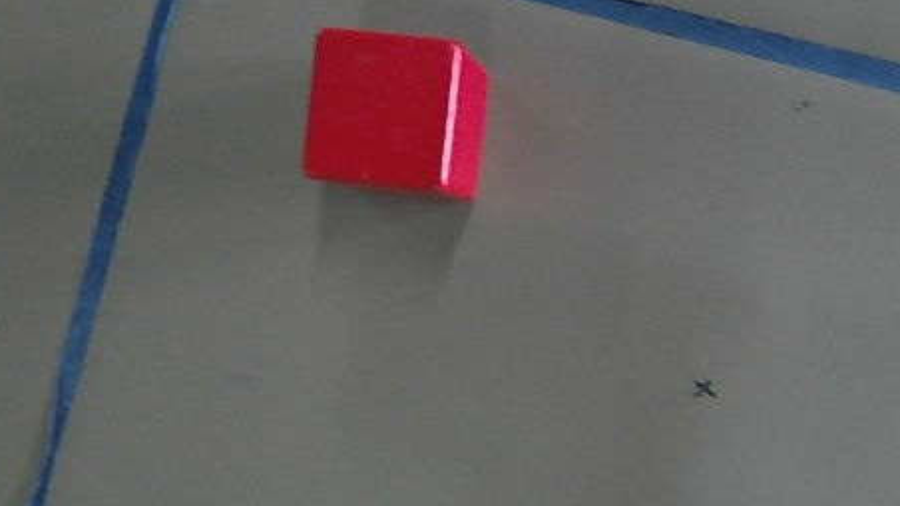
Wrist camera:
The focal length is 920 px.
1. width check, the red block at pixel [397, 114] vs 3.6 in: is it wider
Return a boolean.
false
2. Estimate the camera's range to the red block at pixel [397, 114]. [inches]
Estimated at 11.5 in.
